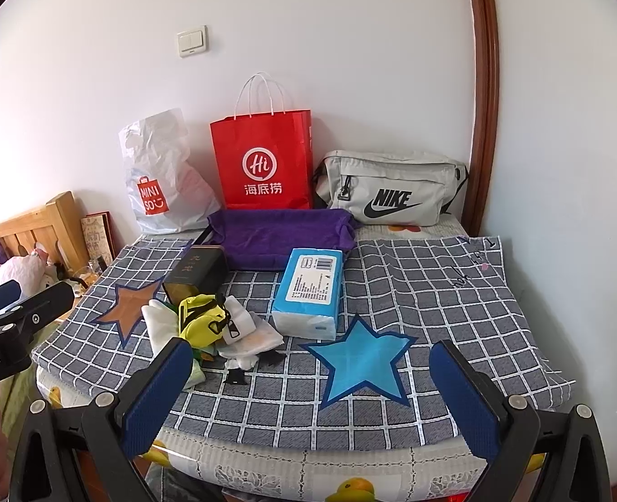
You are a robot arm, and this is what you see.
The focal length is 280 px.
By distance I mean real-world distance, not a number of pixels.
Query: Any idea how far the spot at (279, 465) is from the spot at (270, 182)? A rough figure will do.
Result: 0.60 m.
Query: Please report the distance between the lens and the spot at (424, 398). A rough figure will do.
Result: 0.30 m.
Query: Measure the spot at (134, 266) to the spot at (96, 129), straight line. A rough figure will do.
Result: 0.58 m.
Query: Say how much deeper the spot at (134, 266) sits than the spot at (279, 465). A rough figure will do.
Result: 0.34 m.
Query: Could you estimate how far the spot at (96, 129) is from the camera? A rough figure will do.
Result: 0.70 m.
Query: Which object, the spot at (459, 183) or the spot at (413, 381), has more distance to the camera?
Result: The spot at (459, 183).
